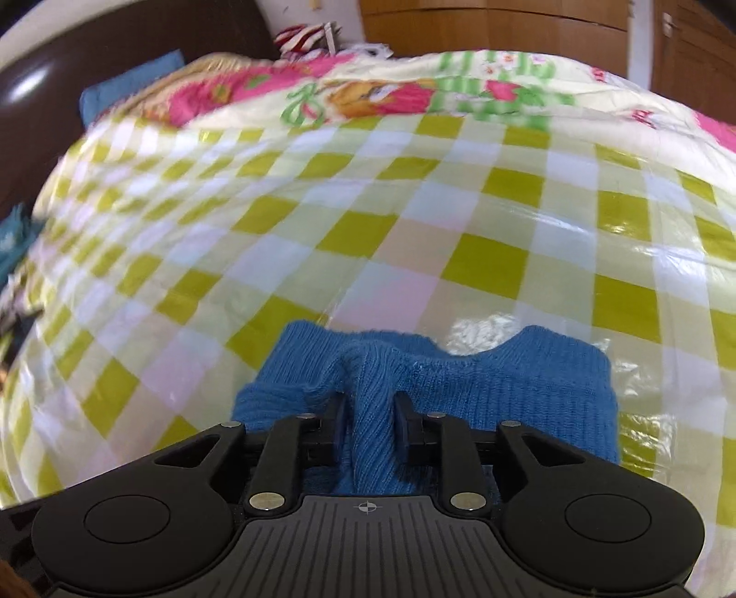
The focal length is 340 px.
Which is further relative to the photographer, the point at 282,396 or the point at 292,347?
the point at 292,347

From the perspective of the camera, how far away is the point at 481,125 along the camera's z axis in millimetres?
365

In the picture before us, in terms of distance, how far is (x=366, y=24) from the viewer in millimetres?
1645

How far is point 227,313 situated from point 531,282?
8.83 inches

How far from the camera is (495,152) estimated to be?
0.330 meters

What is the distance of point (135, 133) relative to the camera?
21.98 inches

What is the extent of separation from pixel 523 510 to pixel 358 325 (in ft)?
0.580

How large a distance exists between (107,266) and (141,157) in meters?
0.374

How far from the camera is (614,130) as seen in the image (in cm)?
30.0

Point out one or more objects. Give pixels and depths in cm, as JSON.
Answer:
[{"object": "blue knit garment", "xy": [483, 396], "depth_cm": 12.5}]

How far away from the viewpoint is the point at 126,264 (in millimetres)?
336

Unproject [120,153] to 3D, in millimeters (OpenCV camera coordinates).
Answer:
(-573, -379, 565)

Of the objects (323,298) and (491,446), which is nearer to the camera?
(491,446)

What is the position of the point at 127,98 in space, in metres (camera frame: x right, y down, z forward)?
(-0.684, -0.622, 0.636)

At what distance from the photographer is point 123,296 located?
294mm

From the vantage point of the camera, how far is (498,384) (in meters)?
0.126

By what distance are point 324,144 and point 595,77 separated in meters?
0.770

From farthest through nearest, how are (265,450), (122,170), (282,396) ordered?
(122,170) → (282,396) → (265,450)
